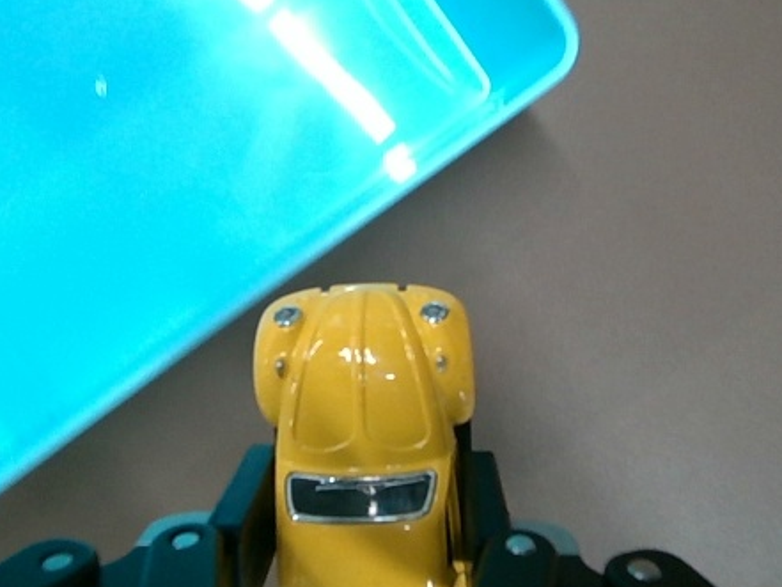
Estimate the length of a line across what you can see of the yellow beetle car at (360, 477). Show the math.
True size ≈ 3.5 cm
Edges: (277, 477), (454, 477)
Size in the image = 454 - 277 = 177 px
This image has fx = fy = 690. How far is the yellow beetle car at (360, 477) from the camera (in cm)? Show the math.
Distance = focal length × true size / size in the image = 690 × 3.5 / 177 = 13.6 cm
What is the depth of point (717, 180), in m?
0.333
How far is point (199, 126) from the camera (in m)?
0.319
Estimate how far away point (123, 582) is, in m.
0.111
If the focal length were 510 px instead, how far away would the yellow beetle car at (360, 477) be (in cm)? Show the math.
Distance = focal length × true size / size in the image = 510 × 3.5 / 177 = 10.1 cm
